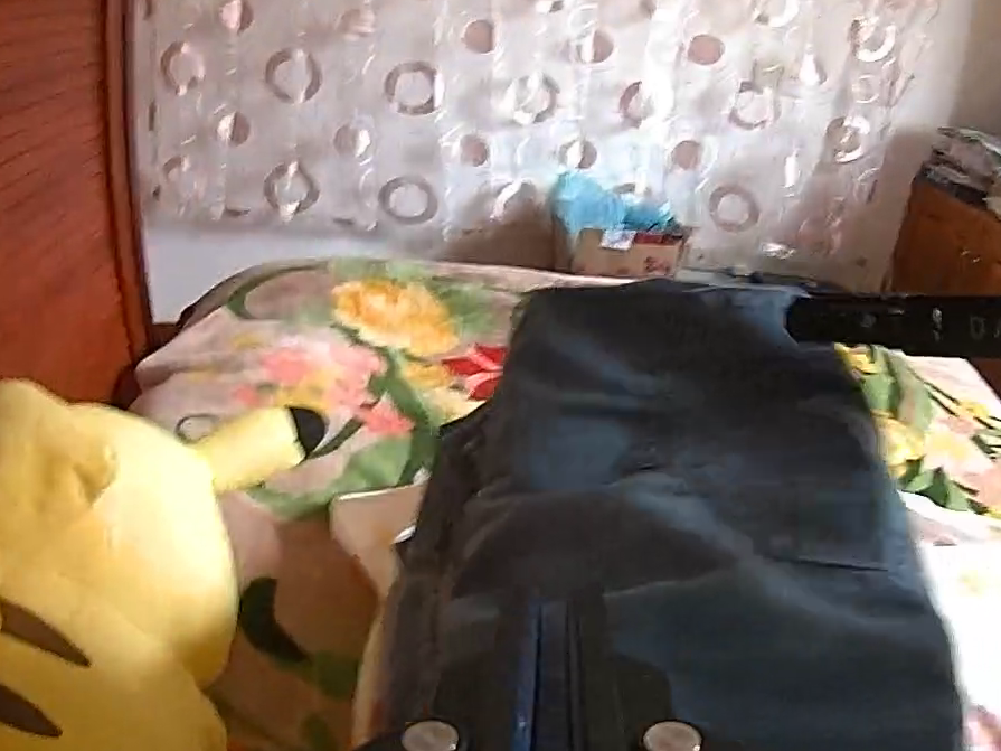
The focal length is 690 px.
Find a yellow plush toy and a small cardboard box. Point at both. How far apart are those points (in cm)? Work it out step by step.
Yellow plush toy: at (40, 711), depth ≈ 25.6 cm
Small cardboard box: at (600, 251), depth ≈ 176.2 cm
Difference in the image plane ≈ 71.0 cm
Depth difference = 176.2 - 25.6 = 150.6 cm
Straight-line distance = √(difference in the image plane² + depth difference²) = √(71.0² + 150.6²) = 166.5 cm
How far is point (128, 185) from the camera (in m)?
0.812
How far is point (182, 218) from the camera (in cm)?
172.2
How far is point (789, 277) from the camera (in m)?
2.076
